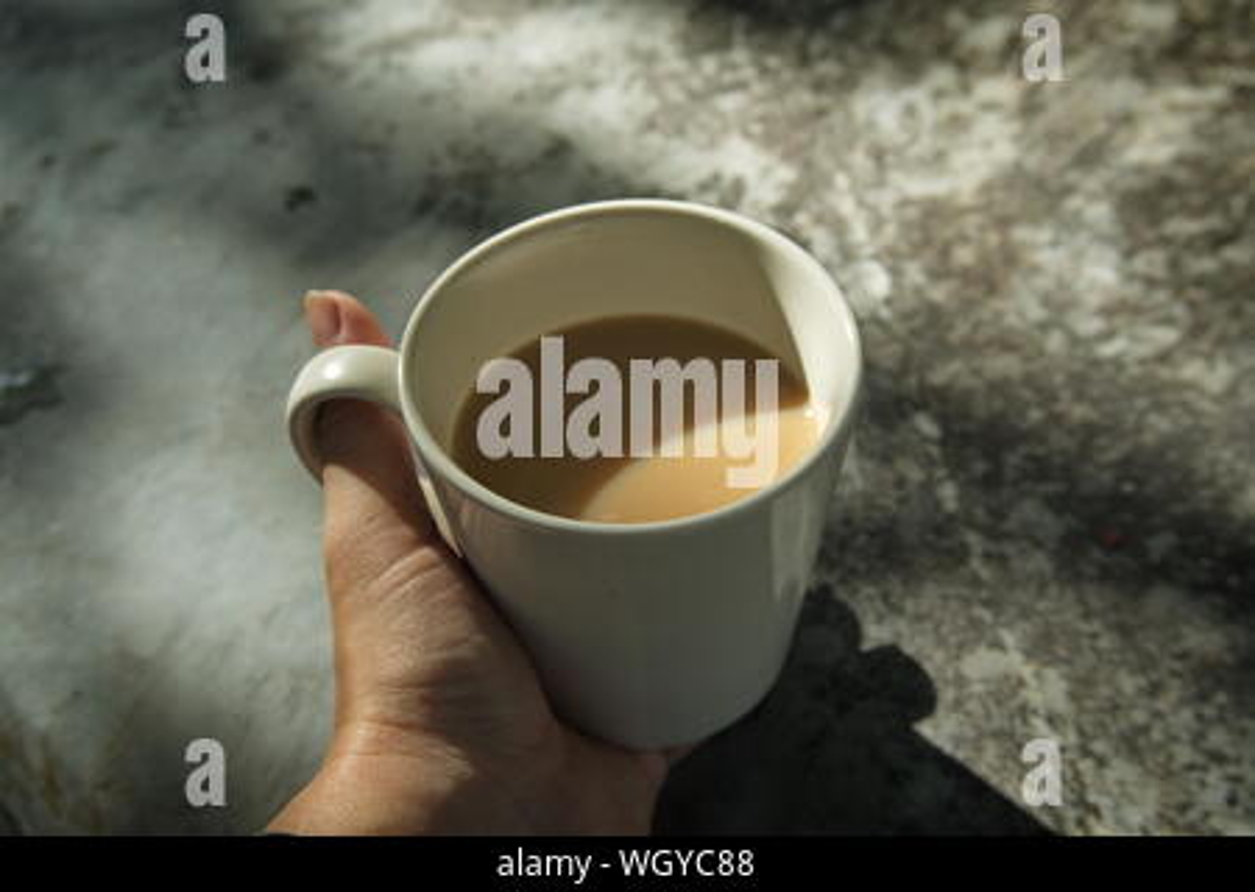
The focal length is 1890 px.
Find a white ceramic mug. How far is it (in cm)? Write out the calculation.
Location: (623, 581)
Endpoints: (550, 218), (701, 737)
Apparent size = sqrt((701 - 550)^2 + (737 - 218)^2) = 541 px
True size: about 10.5 cm
Depth = focal length * true size / apparent size = 1890 * 10.5 / 541 = 36.7 cm
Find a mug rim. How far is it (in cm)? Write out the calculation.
Location: (609, 528)
Endpoints: (402, 405), (860, 338)
Apparent size = sqrt((860 - 402)^2 + (405 - 338)^2) = 463 px
True size: about 8.4 cm
Depth = focal length * true size / apparent size = 1890 * 8.4 / 463 = 34.3 cm
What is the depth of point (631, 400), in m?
0.387
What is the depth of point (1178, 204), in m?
0.490
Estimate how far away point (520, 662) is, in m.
0.389
